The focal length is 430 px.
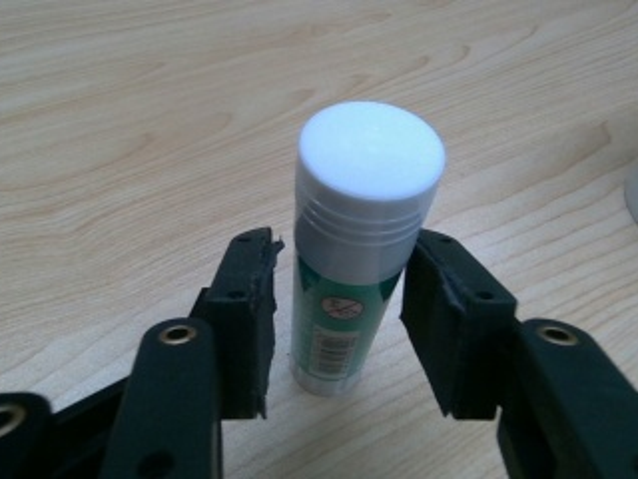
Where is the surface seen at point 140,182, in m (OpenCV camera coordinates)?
(-0.082, -0.026, 0.195)

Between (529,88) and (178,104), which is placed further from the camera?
(529,88)

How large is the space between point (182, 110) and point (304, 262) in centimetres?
18.3

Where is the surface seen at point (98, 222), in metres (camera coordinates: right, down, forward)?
(-0.094, -0.007, 0.180)

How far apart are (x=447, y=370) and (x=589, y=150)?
0.205m

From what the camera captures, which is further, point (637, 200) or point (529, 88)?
point (529, 88)

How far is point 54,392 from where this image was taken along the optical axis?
0.137 metres

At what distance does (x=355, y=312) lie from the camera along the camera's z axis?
0.086 metres

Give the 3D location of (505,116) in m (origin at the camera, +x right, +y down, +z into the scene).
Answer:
(0.103, -0.068, 0.245)

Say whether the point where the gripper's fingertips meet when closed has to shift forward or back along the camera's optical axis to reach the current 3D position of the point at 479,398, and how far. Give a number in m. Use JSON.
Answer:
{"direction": "back", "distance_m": 0.036}

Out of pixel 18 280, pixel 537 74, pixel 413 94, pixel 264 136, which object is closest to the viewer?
pixel 18 280

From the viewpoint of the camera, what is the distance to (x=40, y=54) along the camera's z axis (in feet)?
0.822

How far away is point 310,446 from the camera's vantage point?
13.5cm

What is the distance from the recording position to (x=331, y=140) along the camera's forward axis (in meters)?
0.063

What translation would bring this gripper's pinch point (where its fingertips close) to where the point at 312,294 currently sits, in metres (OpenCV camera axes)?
(-0.005, 0.003, -0.032)

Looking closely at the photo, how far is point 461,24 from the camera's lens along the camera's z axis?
306 millimetres

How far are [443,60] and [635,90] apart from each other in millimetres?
115

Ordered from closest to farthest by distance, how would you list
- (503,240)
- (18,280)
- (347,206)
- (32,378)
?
1. (347,206)
2. (32,378)
3. (18,280)
4. (503,240)

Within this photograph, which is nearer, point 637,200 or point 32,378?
point 32,378

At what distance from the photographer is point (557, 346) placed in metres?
0.066

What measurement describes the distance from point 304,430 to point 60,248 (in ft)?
0.394

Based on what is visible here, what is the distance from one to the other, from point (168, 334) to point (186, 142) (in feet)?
0.538

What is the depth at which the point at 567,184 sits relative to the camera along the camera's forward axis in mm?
215

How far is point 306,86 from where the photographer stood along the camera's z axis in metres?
0.249

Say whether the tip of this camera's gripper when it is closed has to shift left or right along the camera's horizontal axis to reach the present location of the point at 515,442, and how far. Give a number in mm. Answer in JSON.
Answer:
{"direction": "right", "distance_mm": 27}

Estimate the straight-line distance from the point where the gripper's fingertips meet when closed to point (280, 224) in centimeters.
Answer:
7.8

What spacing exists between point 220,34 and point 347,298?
0.254m
